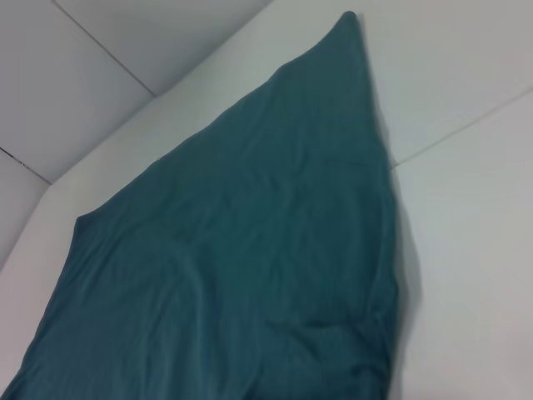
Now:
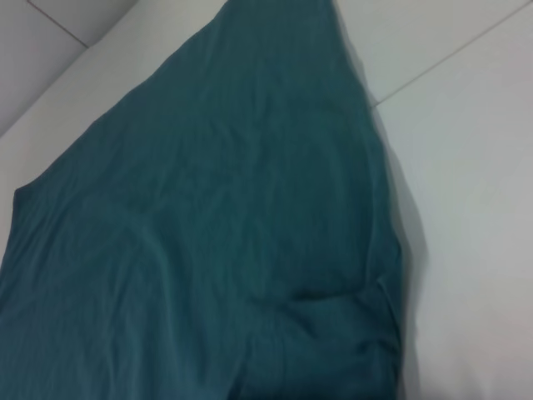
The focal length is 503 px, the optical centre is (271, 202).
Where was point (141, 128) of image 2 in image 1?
[193, 171]
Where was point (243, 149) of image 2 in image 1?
[278, 195]
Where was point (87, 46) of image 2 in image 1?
[155, 95]
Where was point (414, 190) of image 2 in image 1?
[417, 241]
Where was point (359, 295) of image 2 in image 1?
[359, 327]
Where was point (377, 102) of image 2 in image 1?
[397, 164]
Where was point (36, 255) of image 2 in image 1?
[89, 276]
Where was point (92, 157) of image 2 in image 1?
[148, 194]
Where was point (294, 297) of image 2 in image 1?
[305, 326]
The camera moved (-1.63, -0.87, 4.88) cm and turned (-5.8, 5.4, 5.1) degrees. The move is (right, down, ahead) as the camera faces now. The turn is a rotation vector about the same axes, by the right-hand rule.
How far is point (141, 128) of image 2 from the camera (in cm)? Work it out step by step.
In image 1: (193, 171)
Lens distortion: small
Without the rotation = (193, 171) rotated by (5.8, -5.4, -5.1) degrees = (138, 128)
Parallax in x = 138 − 141 = -3 px, too small to triangulate
Depth ≈ 57.1 cm
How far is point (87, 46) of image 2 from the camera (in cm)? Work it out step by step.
In image 1: (155, 95)
Lens distortion: small
Without the rotation = (155, 95) rotated by (5.8, -5.4, -5.1) degrees = (88, 50)
Parallax in y = 50 − 46 = 4 px, too small to triangulate
Depth ≈ 91.8 cm
